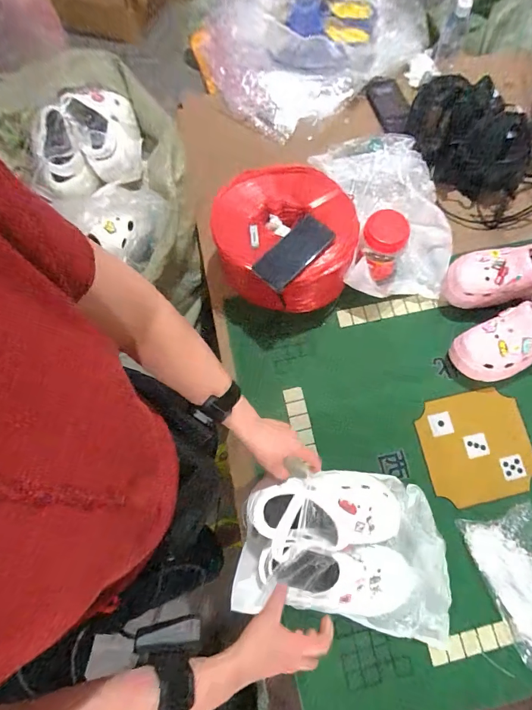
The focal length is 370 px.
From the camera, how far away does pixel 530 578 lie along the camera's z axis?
55.3 cm

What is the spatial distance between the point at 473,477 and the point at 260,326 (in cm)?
54.8

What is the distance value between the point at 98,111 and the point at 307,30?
0.508 meters

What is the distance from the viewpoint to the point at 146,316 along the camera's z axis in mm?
429

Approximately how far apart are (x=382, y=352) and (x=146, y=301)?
0.527 metres

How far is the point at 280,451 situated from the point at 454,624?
1.512ft

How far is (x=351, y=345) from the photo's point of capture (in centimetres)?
80.2

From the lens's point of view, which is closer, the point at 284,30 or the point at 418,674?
the point at 418,674

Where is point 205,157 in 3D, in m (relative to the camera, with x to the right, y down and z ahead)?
(-0.153, -0.529, 1.162)

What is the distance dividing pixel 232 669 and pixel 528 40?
1.661 m

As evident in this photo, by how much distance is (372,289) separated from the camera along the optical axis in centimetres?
79.7

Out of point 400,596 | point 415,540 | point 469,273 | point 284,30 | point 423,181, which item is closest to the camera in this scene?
point 400,596

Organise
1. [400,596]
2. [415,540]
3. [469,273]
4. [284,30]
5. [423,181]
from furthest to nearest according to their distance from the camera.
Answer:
[284,30] > [423,181] > [469,273] > [415,540] > [400,596]

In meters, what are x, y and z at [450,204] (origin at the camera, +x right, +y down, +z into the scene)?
(0.453, -0.354, 0.920)

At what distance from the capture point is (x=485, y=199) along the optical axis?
91.9 centimetres

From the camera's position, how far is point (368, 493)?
0.581 meters

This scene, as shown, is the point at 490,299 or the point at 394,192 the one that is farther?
the point at 394,192

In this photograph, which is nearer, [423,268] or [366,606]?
[366,606]

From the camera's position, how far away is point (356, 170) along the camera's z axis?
92.8 cm

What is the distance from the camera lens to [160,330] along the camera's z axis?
0.439 metres

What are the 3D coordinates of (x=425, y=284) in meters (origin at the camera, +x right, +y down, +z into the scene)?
(0.354, -0.146, 0.814)

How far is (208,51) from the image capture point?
1143 mm

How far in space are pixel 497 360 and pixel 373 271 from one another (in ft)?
1.022
